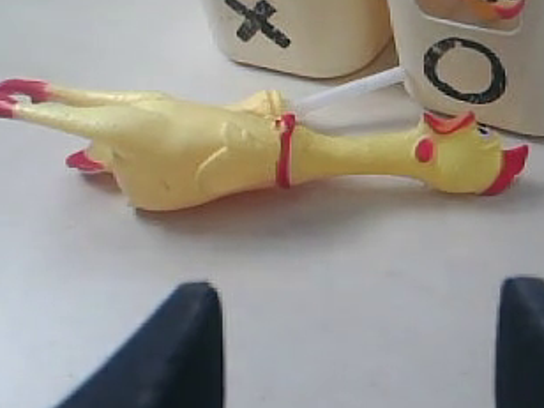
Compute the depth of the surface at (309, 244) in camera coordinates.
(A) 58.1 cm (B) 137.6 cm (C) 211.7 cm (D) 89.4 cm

A

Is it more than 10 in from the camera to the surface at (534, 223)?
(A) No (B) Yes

B

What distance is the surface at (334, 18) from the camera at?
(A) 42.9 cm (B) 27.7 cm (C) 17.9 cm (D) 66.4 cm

D

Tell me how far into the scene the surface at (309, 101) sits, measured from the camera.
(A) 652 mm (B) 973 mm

A

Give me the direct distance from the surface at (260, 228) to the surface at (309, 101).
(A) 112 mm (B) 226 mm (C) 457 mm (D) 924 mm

A

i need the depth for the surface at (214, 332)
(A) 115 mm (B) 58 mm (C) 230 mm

A

